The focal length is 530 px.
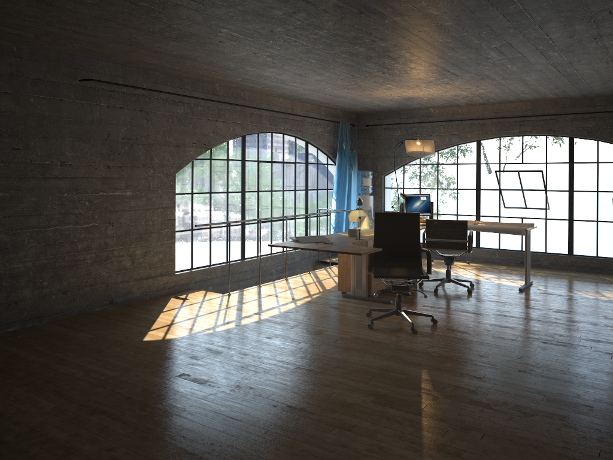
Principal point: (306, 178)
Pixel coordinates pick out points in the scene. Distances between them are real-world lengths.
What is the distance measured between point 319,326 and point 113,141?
2801 mm

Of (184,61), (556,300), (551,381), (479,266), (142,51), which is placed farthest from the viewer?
(479,266)

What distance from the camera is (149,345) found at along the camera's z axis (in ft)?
13.8

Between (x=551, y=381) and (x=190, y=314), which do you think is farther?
(x=190, y=314)

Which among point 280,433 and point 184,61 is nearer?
point 280,433

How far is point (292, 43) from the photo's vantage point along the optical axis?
4.62 metres

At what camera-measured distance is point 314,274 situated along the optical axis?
7364mm

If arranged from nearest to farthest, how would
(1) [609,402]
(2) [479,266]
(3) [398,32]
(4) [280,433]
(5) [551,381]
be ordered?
1. (4) [280,433]
2. (1) [609,402]
3. (5) [551,381]
4. (3) [398,32]
5. (2) [479,266]

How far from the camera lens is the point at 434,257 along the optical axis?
8887 millimetres

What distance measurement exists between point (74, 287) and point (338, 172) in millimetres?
4924

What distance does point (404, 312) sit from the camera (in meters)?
4.89

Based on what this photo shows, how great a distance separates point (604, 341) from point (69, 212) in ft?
16.1

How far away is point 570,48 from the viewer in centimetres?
476

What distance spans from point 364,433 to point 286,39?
3075 mm

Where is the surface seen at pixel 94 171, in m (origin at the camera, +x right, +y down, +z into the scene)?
(-2.12, -0.08, 5.27)

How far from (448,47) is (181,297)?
12.6 feet

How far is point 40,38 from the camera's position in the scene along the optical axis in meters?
4.47

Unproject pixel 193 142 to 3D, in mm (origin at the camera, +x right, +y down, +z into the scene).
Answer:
(-1366, -431, 6364)

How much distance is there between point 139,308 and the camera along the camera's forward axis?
5408 millimetres

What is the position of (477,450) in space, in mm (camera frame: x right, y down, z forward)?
(846, 1345, 2614)

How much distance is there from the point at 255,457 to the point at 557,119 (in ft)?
22.9

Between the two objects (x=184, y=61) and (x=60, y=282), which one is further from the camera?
(x=184, y=61)

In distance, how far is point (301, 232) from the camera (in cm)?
3858
